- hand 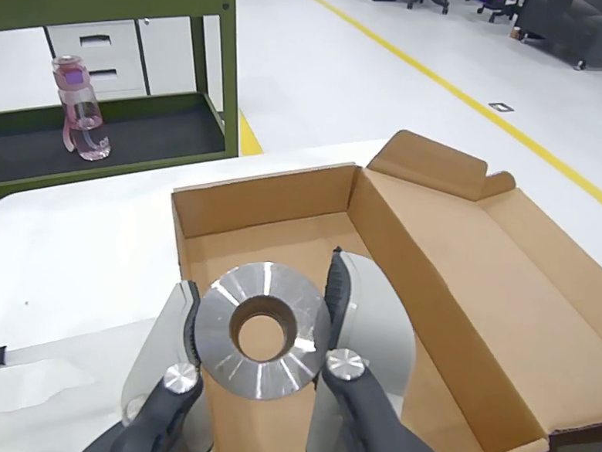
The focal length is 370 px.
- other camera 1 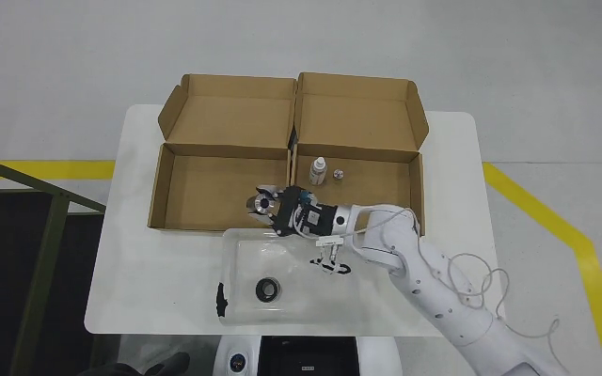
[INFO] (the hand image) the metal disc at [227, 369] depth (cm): 10.6
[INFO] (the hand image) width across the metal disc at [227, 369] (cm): 3.8
